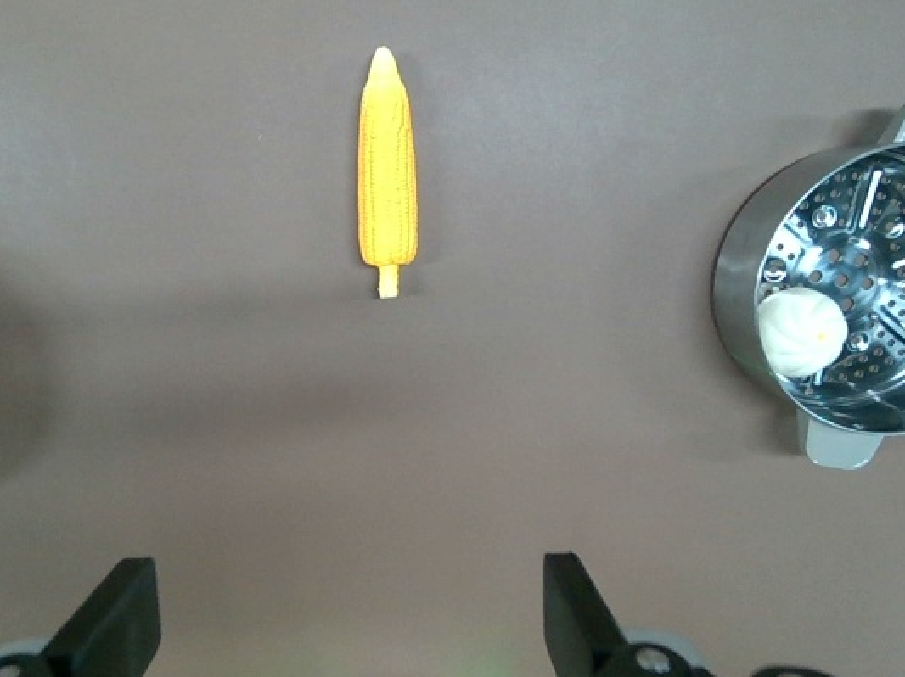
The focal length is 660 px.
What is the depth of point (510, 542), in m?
0.650
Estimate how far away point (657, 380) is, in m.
0.613
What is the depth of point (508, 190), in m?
0.584
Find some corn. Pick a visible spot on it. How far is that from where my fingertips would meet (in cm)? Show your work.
Where the fingertips would meet: pixel (353, 564), depth ≈ 16.4 cm
Corn: pixel (386, 143), depth ≈ 53.8 cm
Ahead = object depth - fingertip depth = 53.8 - 16.4 = 37.4 cm
Right of the fingertips ≈ 0.2 cm
Down from the fingertips ≈ -20.9 cm
Straight-line distance = √(ahead² + right² + down²) = √(37.4² + 0.2² + (-20.9)²) = 42.8 cm
